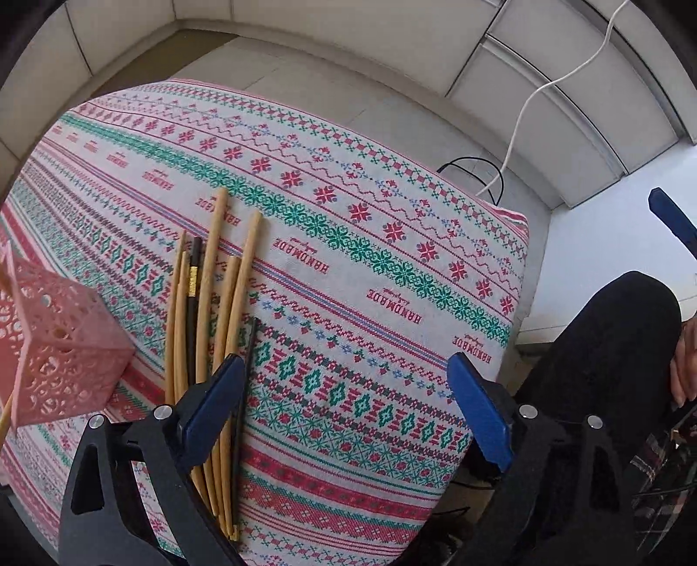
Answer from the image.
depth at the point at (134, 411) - 0.131 metres.
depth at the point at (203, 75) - 0.513 metres.
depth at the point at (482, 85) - 0.410 metres.
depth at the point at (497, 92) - 0.400 metres.
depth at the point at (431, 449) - 0.162 metres.
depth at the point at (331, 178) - 0.194 metres.
